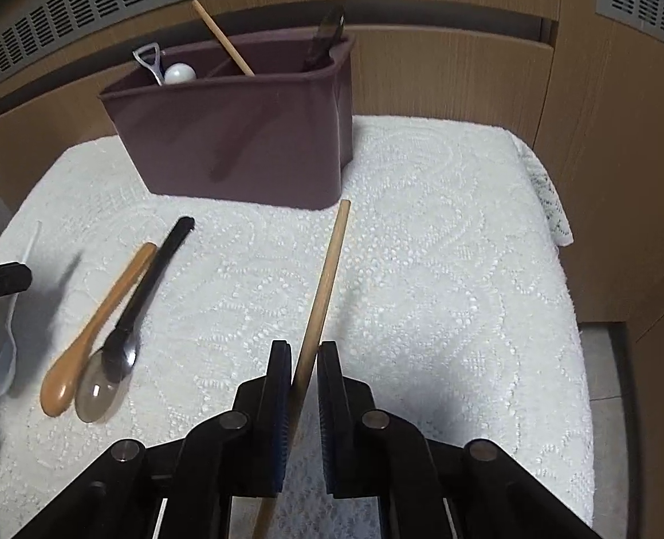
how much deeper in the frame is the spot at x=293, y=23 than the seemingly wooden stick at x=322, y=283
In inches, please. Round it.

4 in

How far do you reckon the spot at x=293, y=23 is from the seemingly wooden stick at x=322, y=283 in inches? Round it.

10 in

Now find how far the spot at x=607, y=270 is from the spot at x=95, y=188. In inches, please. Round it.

29 in

